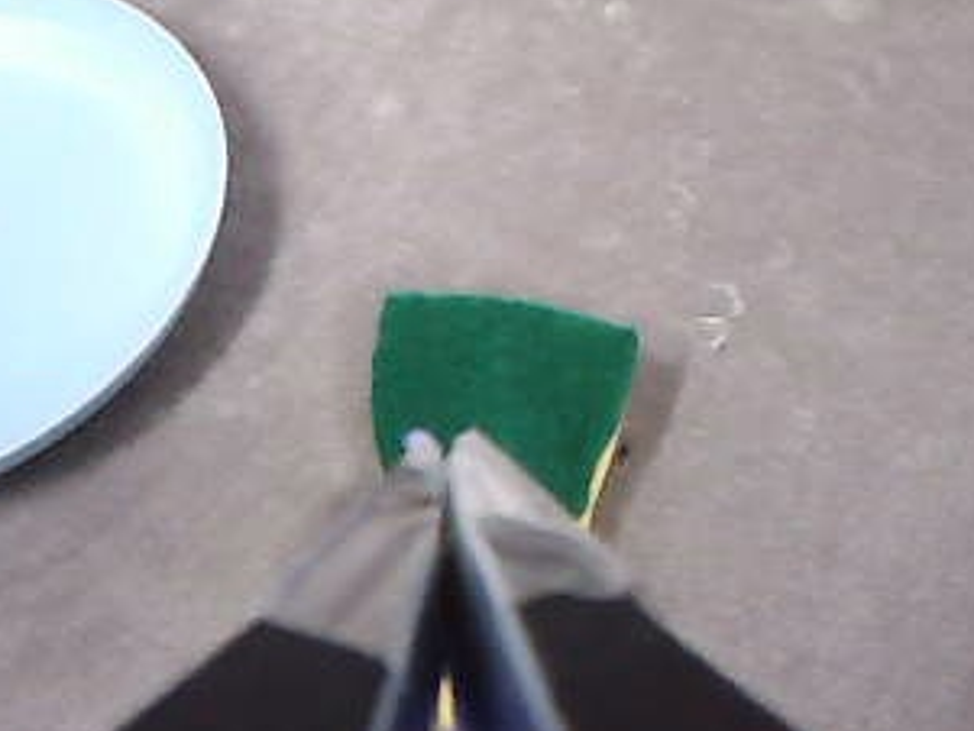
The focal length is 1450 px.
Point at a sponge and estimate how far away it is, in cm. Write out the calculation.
Pixel: (522, 370)
Edges: (376, 356), (618, 426)
Apparent size = √((618 − 376)² + (426 − 356)²) = 252 px
True size ≈ 6.4 cm
Distance = focal length × true size ÷ apparent size = 1450 × 6.4 ÷ 252 = 36.8 cm
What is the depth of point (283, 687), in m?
0.087
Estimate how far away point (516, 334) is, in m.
0.364
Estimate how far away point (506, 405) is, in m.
0.355
